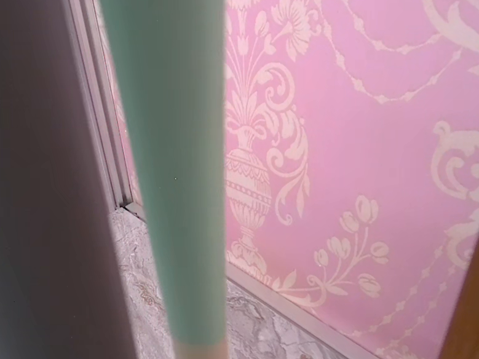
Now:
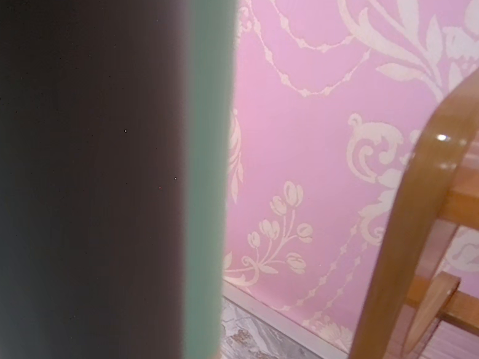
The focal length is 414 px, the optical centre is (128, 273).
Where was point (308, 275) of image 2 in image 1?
[383, 299]
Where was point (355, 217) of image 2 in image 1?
[440, 237]
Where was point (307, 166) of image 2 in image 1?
[383, 180]
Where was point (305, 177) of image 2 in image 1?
[381, 191]
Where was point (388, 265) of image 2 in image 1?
[472, 309]
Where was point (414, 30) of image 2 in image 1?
out of view
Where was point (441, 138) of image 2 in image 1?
out of view
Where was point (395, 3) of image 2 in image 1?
out of view
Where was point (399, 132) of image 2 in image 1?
out of view
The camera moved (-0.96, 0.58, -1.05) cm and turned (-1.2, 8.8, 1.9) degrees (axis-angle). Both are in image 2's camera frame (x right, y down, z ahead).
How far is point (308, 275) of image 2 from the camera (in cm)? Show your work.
In image 1: (383, 299)
Lens distortion: small
Corrected for the turn = (383, 299) rotated by (1.2, -8.8, -1.9) degrees = (303, 282)
Parallax in y = 282 − 275 = 7 px, too small to triangulate
Depth ≈ 43.3 cm
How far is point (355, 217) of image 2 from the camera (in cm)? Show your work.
In image 1: (440, 237)
Lens distortion: small
Corrected for the turn = (440, 237) rotated by (1.2, -8.8, -1.9) degrees = (349, 224)
Parallax in y = 224 − 217 = 7 px, too small to triangulate
Depth ≈ 36.3 cm
